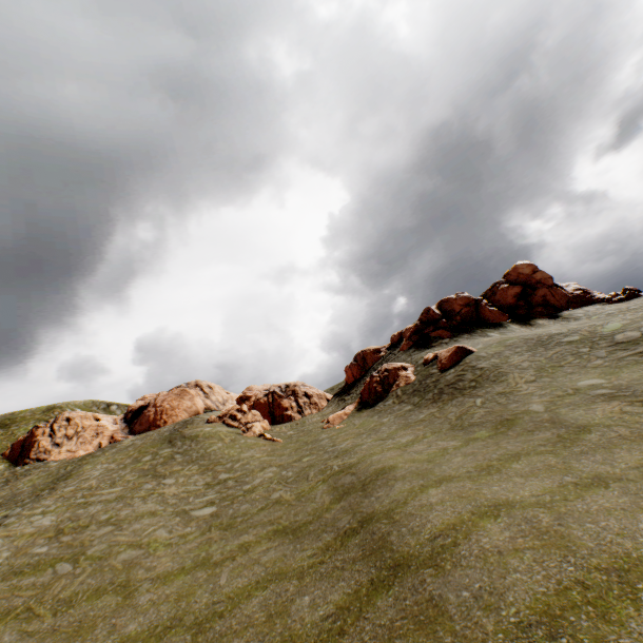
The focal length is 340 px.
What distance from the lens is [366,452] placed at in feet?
59.9

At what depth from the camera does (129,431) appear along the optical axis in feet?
147

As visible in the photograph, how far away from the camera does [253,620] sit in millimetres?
8618

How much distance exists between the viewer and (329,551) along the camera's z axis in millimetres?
10316

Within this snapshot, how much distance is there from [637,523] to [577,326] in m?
24.4

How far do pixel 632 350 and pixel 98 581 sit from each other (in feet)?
88.9

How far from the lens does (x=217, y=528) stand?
15.5 m

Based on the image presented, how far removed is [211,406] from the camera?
66.1m

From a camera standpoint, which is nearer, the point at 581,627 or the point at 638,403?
the point at 581,627

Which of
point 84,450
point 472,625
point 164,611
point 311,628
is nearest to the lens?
point 472,625

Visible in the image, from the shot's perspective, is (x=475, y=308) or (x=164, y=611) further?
(x=475, y=308)

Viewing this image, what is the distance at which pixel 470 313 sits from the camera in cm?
3657

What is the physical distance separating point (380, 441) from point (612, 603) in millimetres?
15128

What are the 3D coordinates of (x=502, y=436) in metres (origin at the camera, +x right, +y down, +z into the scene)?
(7.63, 4.89, 14.39)

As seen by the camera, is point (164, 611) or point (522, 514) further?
point (164, 611)

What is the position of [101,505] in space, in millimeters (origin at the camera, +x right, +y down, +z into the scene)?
(-13395, 11244, 20523)

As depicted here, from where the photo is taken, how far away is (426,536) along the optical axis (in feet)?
28.2

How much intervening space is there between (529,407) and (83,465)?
37003mm

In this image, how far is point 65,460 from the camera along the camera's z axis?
37136 mm

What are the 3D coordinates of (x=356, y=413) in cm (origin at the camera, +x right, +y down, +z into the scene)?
(323, 848, 3098)

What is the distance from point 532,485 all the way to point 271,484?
45.5 feet

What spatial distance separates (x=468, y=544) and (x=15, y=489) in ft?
127

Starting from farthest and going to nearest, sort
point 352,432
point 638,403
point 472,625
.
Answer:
point 352,432 > point 638,403 > point 472,625
